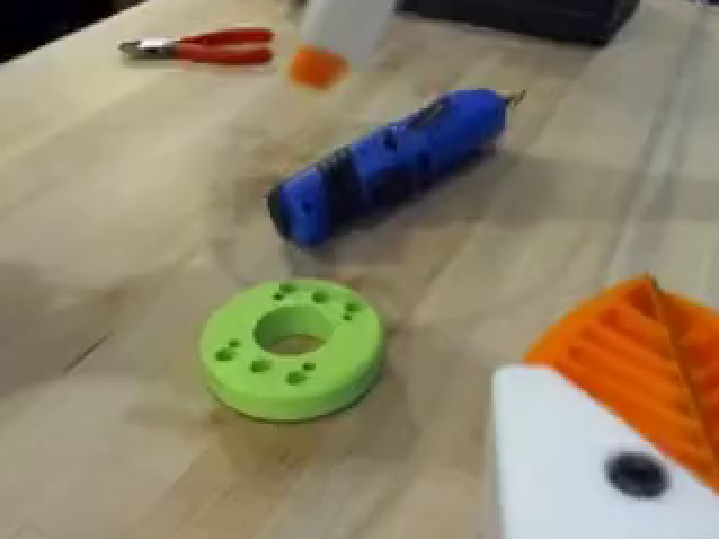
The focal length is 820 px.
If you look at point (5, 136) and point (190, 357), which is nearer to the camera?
point (190, 357)

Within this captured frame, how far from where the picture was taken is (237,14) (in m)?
0.85

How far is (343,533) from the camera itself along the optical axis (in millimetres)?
336

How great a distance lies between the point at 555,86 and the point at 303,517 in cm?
47.7

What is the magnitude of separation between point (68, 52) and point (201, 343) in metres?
0.46

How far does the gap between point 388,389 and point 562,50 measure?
0.48m

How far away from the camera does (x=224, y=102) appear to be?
67.5cm

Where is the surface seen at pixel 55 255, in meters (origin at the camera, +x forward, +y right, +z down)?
(0.504, -0.176, -0.008)

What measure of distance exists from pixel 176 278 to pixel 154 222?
0.07 metres

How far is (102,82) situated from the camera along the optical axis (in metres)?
0.71

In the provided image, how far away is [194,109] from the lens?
0.66m

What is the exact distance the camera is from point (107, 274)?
488mm

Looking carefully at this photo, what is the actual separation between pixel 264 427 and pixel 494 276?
0.546 feet

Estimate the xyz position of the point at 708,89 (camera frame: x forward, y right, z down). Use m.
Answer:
(0.687, 0.305, -0.157)

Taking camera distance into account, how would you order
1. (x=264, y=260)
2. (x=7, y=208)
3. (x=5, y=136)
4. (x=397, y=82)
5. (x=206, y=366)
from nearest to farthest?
(x=206, y=366) < (x=264, y=260) < (x=7, y=208) < (x=5, y=136) < (x=397, y=82)

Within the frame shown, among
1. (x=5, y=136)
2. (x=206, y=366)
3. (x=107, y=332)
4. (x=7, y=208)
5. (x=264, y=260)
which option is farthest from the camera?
(x=5, y=136)

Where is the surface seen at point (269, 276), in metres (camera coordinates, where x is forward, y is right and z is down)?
(0.481, -0.051, 0.004)

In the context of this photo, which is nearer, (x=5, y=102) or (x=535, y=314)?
(x=535, y=314)

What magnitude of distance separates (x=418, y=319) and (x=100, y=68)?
43.1 cm

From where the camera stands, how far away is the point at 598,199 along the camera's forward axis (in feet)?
1.78

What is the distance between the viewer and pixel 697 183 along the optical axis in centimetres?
55.8

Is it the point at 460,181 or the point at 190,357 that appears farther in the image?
the point at 460,181

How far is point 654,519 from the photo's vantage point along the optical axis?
10.2 cm
